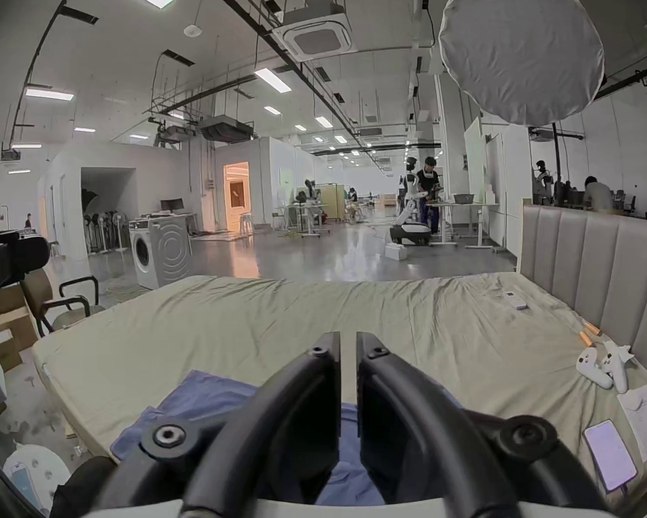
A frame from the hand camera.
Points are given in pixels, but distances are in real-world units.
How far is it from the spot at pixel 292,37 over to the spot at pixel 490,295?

Just about 380.8 centimeters.

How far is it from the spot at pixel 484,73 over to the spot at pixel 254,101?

Just about 829.4 centimeters.

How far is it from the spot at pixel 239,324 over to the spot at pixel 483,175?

Just about 403.2 centimeters.

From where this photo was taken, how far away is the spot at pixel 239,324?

86.7 centimeters, roughly.

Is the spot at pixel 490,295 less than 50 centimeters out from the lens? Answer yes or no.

No

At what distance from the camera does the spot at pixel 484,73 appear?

Close to 80.0 centimeters.

